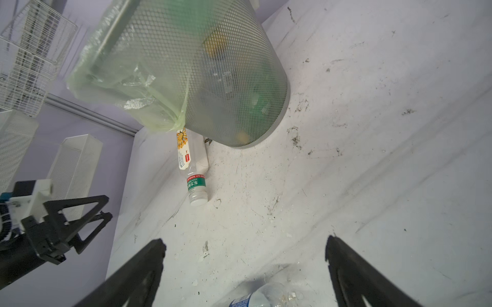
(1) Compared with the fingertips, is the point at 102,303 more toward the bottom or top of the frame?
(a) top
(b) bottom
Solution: b
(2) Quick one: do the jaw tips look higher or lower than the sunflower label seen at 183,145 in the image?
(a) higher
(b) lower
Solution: b
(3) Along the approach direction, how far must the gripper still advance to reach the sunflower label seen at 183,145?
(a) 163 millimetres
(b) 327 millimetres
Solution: b
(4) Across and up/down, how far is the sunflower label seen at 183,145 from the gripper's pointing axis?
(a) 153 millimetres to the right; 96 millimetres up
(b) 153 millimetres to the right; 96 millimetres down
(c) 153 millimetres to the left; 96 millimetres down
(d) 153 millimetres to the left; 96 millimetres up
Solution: c
